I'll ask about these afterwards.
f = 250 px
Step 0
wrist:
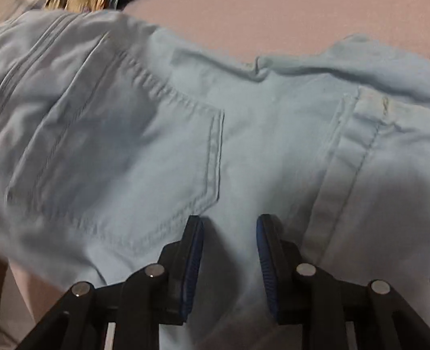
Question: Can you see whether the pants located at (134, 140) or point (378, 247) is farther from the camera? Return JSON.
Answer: {"answer": "pants located at (134, 140)"}

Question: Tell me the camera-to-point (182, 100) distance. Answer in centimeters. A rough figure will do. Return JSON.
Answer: {"answer_cm": 14}

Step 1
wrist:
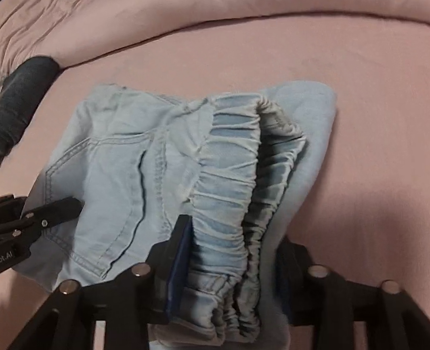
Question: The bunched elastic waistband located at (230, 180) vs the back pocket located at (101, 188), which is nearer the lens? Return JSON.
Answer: {"answer": "bunched elastic waistband"}

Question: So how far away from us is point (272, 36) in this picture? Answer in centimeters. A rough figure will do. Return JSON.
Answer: {"answer_cm": 21}

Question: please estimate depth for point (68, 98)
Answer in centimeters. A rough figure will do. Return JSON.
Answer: {"answer_cm": 33}

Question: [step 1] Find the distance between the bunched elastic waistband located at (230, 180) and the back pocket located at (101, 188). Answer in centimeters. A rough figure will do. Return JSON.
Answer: {"answer_cm": 12}

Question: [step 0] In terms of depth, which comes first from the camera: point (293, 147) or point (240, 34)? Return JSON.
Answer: {"answer": "point (293, 147)"}

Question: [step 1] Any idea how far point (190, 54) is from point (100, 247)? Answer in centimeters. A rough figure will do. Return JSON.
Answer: {"answer_cm": 21}

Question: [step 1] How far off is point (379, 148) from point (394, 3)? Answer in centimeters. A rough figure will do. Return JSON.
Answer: {"answer_cm": 17}

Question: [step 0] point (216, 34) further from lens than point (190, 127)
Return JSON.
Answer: {"answer": true}

